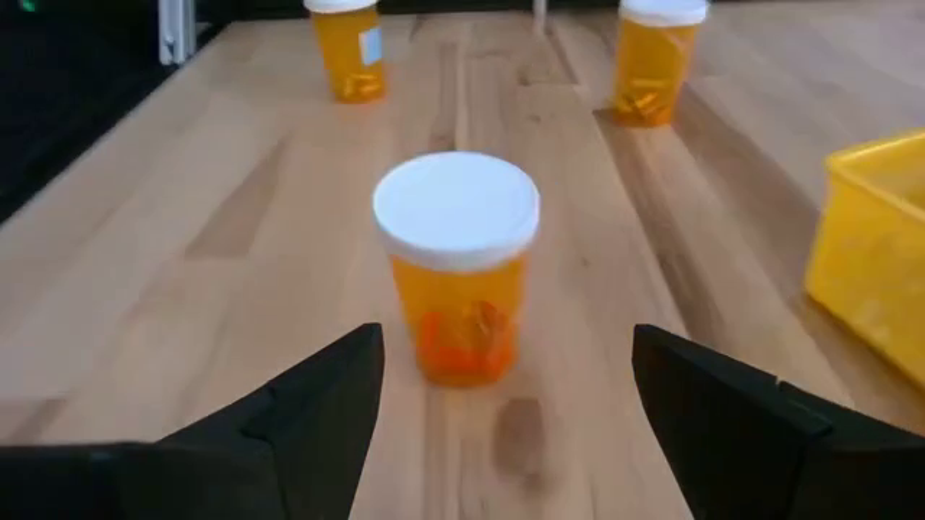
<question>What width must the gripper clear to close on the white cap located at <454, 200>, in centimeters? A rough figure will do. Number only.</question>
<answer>4</answer>
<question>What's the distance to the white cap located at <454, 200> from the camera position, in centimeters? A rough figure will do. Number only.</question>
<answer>13</answer>
